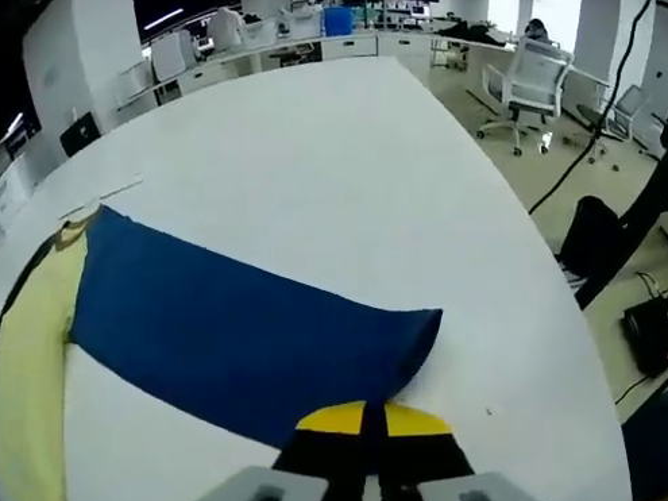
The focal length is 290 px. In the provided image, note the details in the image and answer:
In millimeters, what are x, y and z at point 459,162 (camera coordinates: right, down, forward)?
(138, -101, 287)

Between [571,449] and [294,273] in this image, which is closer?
[571,449]

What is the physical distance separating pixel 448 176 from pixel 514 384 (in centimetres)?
21.1

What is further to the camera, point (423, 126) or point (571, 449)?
point (423, 126)

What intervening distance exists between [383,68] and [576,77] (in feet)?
9.05

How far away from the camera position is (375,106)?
0.43m

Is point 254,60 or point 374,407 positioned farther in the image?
point 254,60

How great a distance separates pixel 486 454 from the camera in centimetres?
10.6

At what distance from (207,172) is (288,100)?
26.3 cm

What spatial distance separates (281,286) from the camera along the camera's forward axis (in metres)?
0.20

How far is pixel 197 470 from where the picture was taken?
0.387 ft

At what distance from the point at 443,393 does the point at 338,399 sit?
0.06m

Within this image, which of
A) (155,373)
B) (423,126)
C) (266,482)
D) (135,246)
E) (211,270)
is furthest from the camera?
(423,126)

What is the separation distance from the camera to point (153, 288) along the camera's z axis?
0.21m

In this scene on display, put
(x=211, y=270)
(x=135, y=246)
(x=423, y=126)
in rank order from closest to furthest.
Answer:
(x=211, y=270) → (x=135, y=246) → (x=423, y=126)

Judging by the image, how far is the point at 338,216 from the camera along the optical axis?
24.5 centimetres

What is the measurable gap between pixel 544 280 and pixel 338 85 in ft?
1.81

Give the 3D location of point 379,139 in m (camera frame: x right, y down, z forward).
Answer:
(0.055, -0.141, 0.339)

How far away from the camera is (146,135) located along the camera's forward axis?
22.98 inches

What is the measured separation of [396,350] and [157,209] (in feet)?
1.06

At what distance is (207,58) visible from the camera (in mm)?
1990

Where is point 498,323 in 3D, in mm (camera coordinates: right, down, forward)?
(105, 46, 157)

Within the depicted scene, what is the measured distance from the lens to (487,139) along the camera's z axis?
192.3 centimetres
